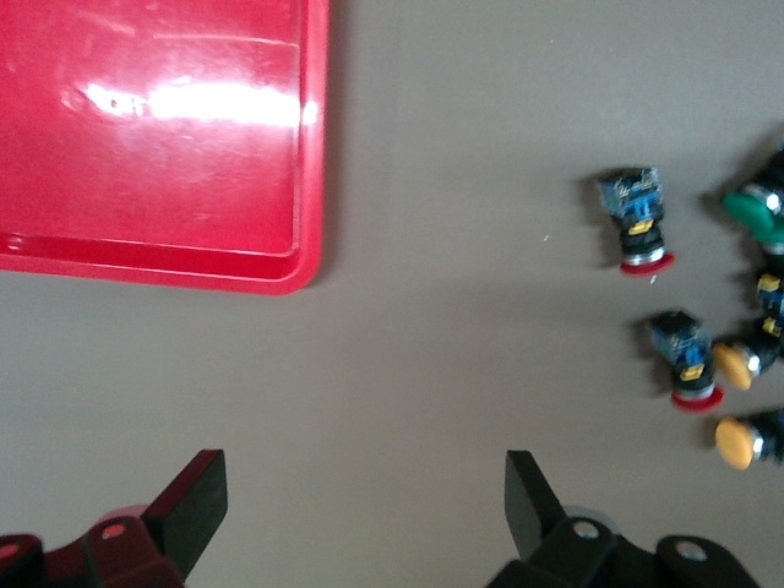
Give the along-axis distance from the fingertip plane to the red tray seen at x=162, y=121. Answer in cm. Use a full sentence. Depth-wise, along the approach, the red tray seen at x=162, y=121 lies in front of the fingers by 21.0 cm.
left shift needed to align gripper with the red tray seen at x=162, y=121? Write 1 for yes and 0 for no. 1
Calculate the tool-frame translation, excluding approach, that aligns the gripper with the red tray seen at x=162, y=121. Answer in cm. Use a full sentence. In the gripper frame, pointing the fingers straight at the red tray seen at x=162, y=121 calls for a shift of 16.8 cm to the left and 17.9 cm up.
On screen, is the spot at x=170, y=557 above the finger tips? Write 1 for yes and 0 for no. 0.
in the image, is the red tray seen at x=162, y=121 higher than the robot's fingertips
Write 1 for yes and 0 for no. 1.
